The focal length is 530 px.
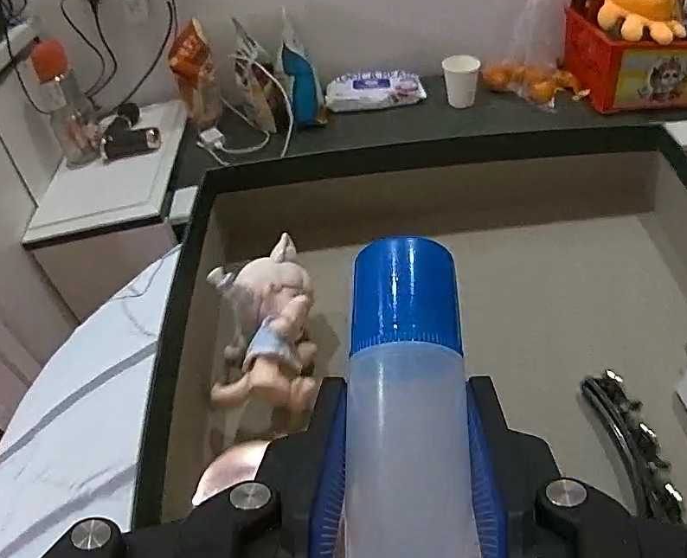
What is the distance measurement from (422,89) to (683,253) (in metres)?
0.832

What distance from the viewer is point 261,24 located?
97.9cm

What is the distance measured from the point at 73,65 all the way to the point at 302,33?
51.1 centimetres

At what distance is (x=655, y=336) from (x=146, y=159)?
90.8cm

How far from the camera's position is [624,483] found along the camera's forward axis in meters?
0.193

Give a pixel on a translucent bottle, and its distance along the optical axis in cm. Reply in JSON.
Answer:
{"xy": [414, 518], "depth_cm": 8.9}

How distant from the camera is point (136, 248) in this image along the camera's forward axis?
884 millimetres

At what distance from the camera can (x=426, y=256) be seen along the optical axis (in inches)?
4.86

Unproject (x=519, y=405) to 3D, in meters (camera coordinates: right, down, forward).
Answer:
(0.079, 0.058, 0.229)

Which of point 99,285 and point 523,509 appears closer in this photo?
point 523,509

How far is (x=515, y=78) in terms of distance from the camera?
3.183 feet

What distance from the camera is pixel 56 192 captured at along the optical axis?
92.4cm

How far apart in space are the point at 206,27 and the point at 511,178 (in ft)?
2.942

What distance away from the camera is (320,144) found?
0.952 metres

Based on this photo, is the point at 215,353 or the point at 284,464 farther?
the point at 215,353

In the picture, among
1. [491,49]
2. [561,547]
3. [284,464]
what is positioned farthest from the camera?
[491,49]

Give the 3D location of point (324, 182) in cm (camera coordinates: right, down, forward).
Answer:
(-1.1, -5.4, 29.8)

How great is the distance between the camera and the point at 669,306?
0.819ft
